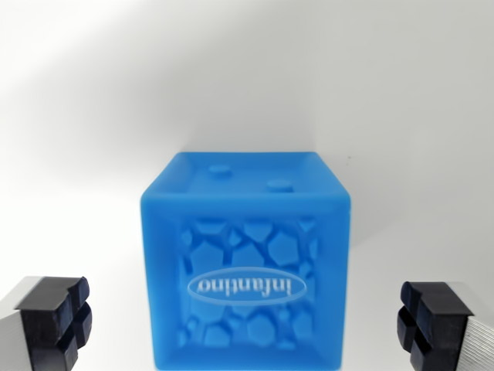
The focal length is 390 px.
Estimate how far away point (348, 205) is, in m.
0.10
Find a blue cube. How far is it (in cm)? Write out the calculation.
Pixel: (245, 229)
Edges: (146, 261), (346, 261)
Size in the image = 346 - 146 = 200 px
Physical size ≈ 5.4 cm
Depth = focal length · physical size / size in the image = 390 · 5.4 / 200 = 10.5 cm
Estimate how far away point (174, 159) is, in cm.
13.9
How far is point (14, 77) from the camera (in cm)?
13.9
